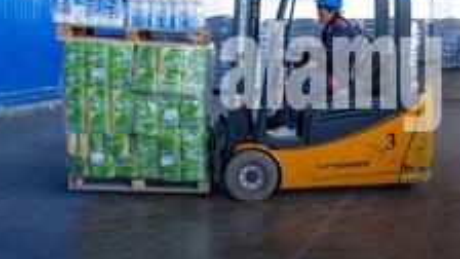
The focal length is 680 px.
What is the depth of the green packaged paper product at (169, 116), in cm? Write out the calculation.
Edge pixels: (170, 96), (170, 134)
Actual size ≈ 30.3 cm
Size in pixels = 134 - 96 = 38 px
Distance from the camera = focal length * actual size / size in pixels = 680 * 30.3 / 38 = 542.2 cm
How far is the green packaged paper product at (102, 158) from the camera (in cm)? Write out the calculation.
Edge pixels: (98, 135), (104, 178)
Actual size ≈ 34.7 cm
Size in pixels = sqrt((104 - 98)^2 + (178 - 135)^2) = 43 px
Distance from the camera = focal length * actual size / size in pixels = 680 * 34.7 / 43 = 548.7 cm
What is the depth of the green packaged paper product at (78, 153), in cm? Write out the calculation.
Edge pixels: (77, 131), (77, 175)
Actual size ≈ 35.1 cm
Size in pixels = 175 - 131 = 44 px
Distance from the camera = focal length * actual size / size in pixels = 680 * 35.1 / 44 = 542.5 cm
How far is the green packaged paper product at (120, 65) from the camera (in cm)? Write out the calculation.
Edge pixels: (121, 41), (120, 89)
Actual size ≈ 37.5 cm
Size in pixels = sqrt((121 - 120)^2 + (89 - 41)^2) = 48 px
Distance from the camera = focal length * actual size / size in pixels = 680 * 37.5 / 48 = 531.2 cm
